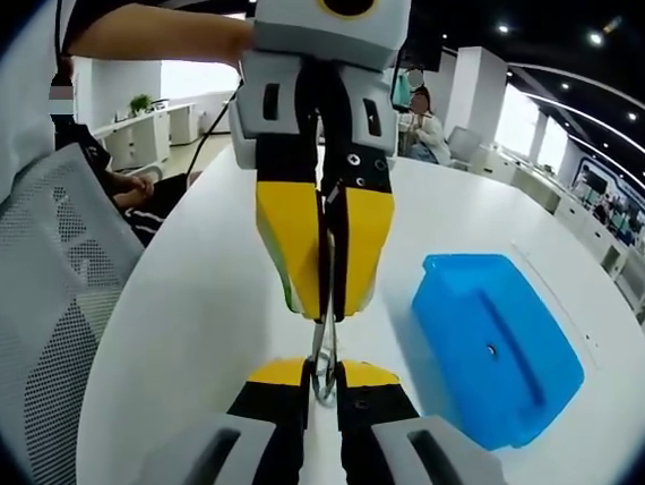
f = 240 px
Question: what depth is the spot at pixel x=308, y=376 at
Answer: 0.1 metres

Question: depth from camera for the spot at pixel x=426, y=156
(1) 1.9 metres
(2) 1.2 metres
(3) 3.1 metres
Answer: 1

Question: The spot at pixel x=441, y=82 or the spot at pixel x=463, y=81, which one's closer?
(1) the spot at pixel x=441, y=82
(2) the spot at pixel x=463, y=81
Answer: 2

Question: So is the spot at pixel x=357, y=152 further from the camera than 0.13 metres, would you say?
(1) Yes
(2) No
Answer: 2

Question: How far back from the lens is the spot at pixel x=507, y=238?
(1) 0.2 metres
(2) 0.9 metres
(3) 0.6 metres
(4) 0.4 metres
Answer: 4

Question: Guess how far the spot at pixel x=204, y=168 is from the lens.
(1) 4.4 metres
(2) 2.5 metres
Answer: 2

